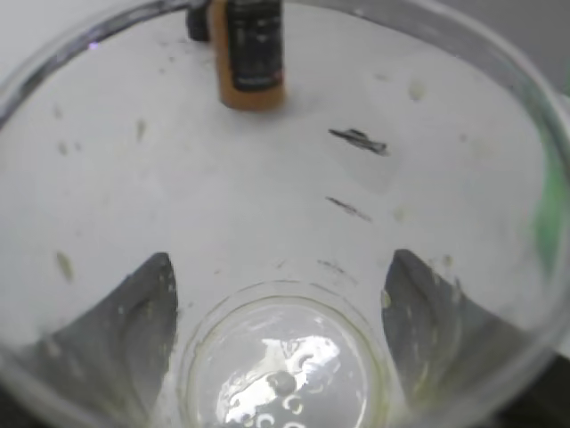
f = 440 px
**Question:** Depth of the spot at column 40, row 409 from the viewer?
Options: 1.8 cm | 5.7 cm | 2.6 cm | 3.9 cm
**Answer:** 5.7 cm

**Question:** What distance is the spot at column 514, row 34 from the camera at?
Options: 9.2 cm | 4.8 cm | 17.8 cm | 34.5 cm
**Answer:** 34.5 cm

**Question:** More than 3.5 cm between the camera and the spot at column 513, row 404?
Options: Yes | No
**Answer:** Yes

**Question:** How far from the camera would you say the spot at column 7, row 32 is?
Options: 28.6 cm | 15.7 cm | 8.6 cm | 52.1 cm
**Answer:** 28.6 cm

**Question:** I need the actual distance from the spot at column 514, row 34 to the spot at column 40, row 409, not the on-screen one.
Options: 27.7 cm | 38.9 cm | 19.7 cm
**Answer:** 38.9 cm

